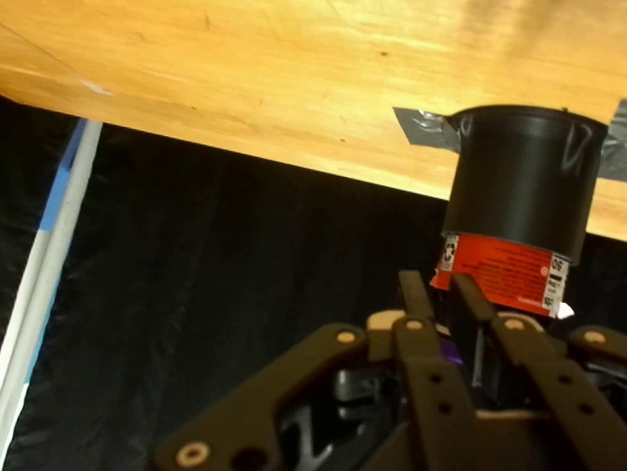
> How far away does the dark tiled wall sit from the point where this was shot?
I can't find the dark tiled wall in this picture.
> Is a jar in the frame?
yes
> I need to know: is the spot at <313, 374> over 20 cm from the camera?
no
> does the spot at <305, 400> exceed 5 cm in distance from the camera
yes
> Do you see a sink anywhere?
no
